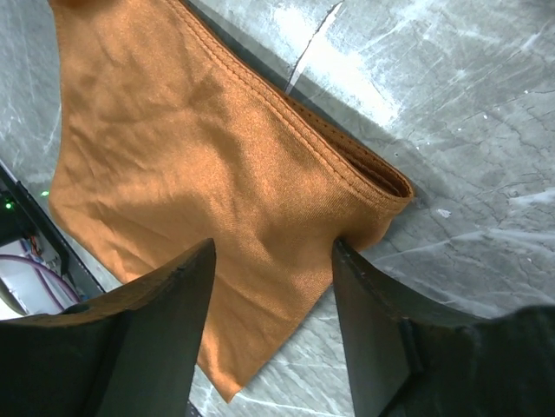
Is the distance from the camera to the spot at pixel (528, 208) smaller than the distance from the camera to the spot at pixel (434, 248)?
Yes
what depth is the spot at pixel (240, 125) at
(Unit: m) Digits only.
0.155
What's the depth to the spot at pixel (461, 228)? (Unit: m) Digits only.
0.124
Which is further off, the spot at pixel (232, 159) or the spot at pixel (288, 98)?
spot at pixel (232, 159)
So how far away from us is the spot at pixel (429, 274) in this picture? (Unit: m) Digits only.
0.139
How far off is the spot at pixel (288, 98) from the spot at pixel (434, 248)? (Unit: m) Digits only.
0.083
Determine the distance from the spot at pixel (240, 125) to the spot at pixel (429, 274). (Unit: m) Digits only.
0.104
